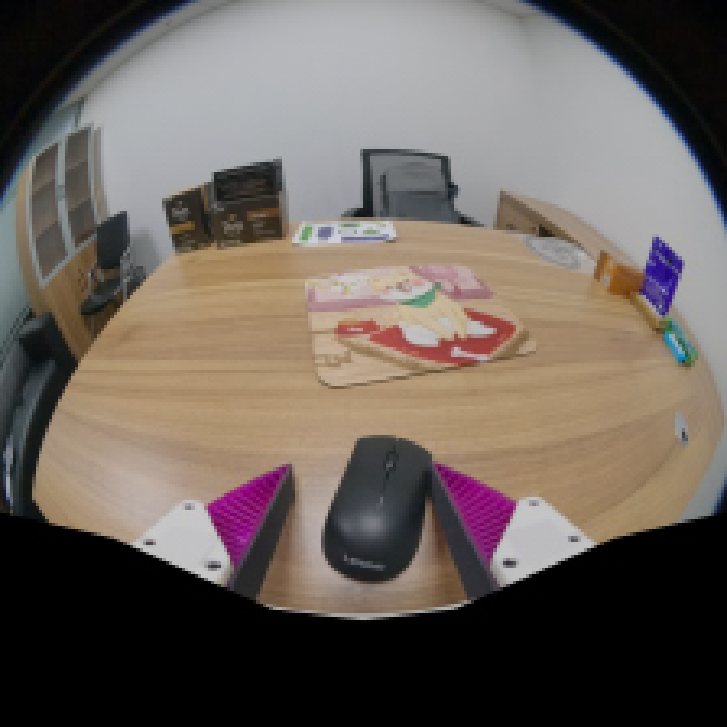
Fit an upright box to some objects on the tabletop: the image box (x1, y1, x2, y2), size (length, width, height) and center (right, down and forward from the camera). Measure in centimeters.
black computer mouse: [321, 435, 432, 581], [10.3, 5.8, 3.3], [1.1, 9.3, 16.8] cm

